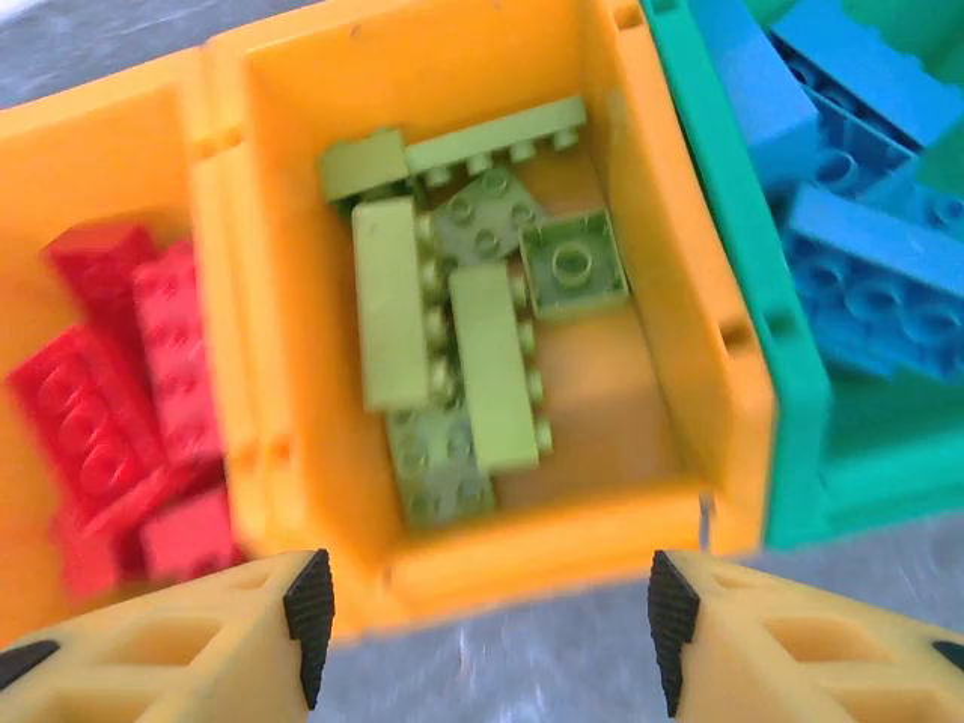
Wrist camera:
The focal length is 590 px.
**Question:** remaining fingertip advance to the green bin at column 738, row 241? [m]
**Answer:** approximately 0.066 m

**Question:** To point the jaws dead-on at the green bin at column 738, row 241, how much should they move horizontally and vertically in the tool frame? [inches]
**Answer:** right by 2.3 in, up by 1.5 in

